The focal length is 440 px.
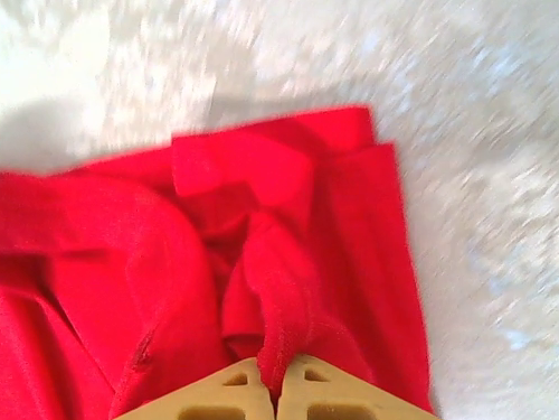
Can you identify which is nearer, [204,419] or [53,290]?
[204,419]

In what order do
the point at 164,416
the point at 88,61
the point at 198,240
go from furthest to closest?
the point at 88,61, the point at 198,240, the point at 164,416

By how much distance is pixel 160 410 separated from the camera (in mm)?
68

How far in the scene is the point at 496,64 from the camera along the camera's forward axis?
0.138 meters

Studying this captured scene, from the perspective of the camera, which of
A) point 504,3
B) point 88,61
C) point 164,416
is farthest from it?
point 88,61

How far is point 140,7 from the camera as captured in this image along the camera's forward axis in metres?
0.190

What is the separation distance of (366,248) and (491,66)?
7.0 cm

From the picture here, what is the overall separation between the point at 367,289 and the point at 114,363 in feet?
0.407

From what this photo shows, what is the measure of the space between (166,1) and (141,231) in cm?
9.6

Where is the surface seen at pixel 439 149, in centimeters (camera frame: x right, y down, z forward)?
(5.3, -2.0, 14.7)

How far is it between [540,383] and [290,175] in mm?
107

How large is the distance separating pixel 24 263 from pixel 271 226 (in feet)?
0.452

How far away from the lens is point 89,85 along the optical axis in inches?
8.07

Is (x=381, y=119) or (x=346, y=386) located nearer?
(x=346, y=386)

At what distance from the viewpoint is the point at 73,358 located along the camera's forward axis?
211mm

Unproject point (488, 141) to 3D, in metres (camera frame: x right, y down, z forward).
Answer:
(0.067, -0.022, 0.141)

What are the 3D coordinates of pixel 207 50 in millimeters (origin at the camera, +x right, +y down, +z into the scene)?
(-29, -64, 178)

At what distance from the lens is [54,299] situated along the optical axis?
0.697ft

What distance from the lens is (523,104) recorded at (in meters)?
0.136

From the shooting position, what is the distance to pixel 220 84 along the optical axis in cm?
17.8

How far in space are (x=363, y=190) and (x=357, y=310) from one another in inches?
1.63

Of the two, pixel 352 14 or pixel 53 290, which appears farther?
pixel 53 290

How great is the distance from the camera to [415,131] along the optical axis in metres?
0.149
